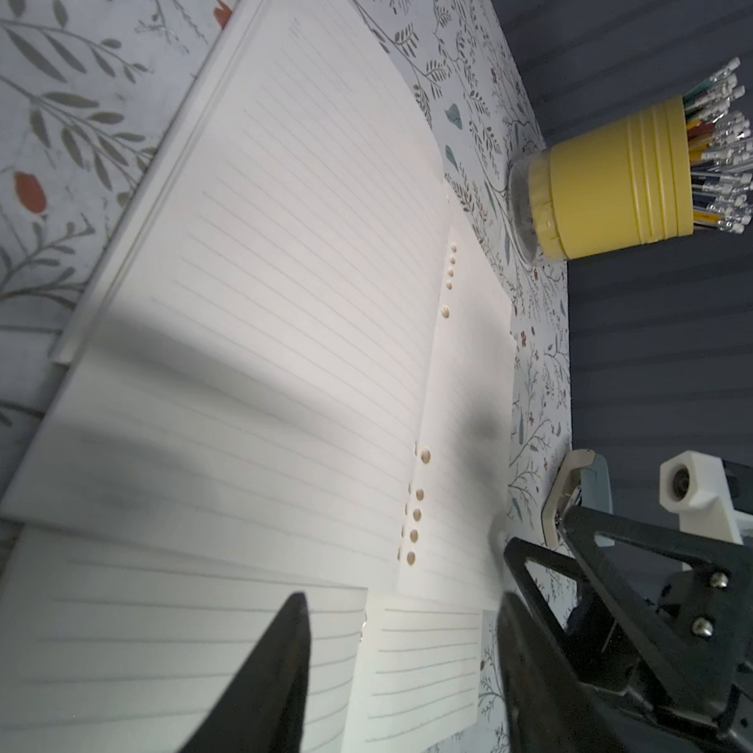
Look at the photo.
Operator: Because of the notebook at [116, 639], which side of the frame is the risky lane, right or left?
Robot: left
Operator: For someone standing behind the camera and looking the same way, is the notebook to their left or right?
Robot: left
